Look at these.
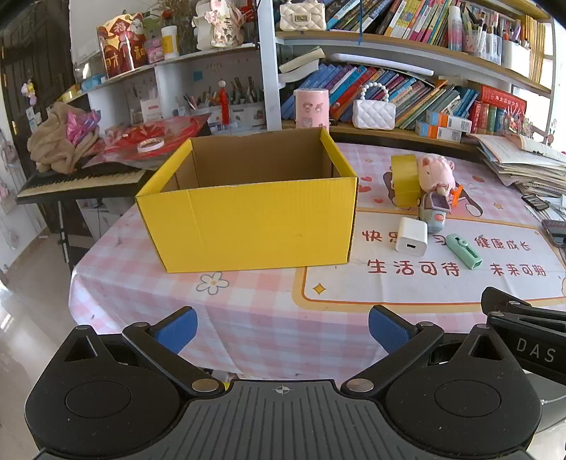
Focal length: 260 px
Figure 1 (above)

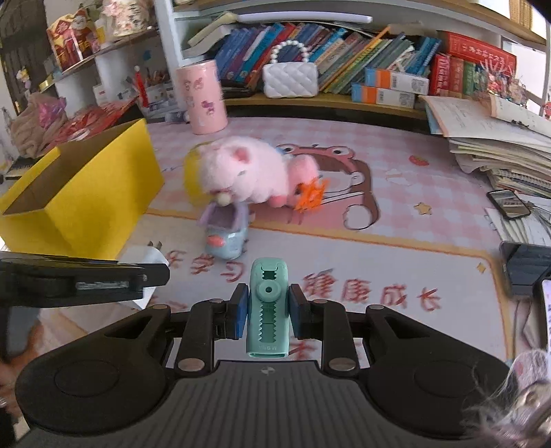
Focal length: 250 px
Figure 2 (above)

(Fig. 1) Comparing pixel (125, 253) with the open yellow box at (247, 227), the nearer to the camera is the open yellow box at (247, 227).
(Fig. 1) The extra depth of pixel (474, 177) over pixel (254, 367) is 182 mm.
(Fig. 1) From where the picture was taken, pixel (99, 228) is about 1224 mm away.
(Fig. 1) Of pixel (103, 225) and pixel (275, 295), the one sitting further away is pixel (103, 225).
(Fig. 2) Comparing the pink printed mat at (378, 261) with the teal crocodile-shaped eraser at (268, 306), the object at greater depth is the pink printed mat.
